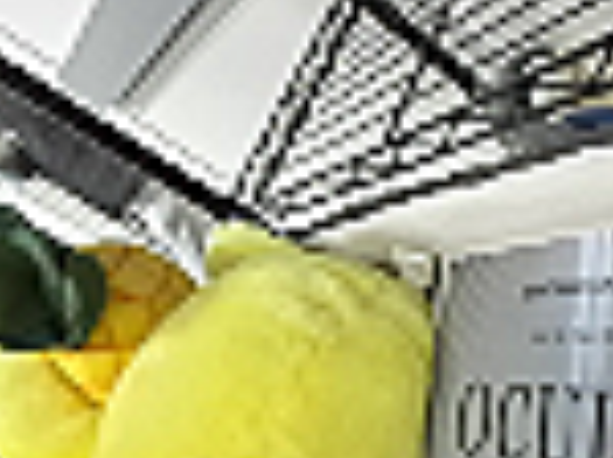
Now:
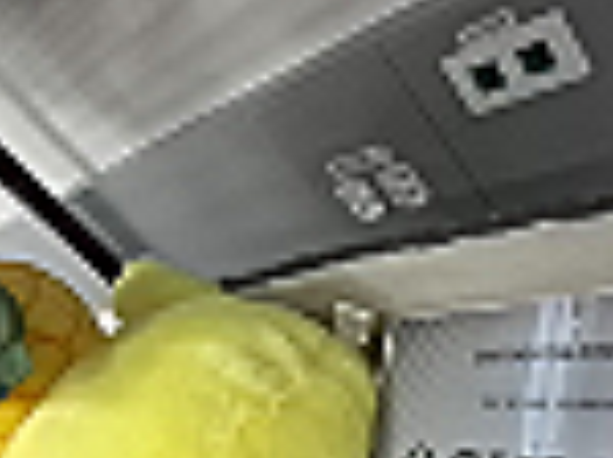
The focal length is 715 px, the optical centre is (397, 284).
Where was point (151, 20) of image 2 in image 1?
out of view
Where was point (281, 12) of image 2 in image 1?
out of view
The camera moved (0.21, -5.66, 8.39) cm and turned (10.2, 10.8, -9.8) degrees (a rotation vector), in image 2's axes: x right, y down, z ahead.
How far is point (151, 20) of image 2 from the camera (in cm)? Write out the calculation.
Match in image 1: out of view, so can't triangulate
Depth by eye ≈ 49.4 cm
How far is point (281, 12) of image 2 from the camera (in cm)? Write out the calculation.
Match in image 1: out of view, so can't triangulate
Depth by eye ≈ 42.9 cm
